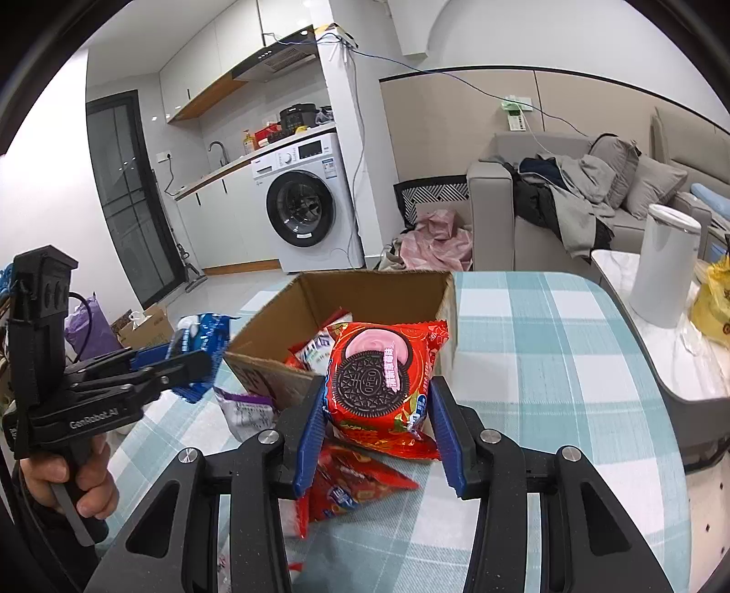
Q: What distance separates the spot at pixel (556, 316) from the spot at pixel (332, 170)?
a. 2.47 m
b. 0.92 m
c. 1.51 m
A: c. 1.51 m
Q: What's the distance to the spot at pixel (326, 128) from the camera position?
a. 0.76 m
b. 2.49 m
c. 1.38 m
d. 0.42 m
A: c. 1.38 m
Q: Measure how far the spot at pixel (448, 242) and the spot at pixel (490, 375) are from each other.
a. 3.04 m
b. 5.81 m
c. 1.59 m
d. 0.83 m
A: c. 1.59 m
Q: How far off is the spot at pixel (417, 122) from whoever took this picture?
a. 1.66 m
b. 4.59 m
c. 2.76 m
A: a. 1.66 m
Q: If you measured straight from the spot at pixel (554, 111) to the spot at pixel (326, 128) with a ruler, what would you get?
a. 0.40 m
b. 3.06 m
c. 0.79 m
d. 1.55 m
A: d. 1.55 m
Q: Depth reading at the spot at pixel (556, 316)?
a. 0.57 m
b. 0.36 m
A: b. 0.36 m
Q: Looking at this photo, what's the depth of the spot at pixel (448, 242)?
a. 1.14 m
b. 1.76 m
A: b. 1.76 m
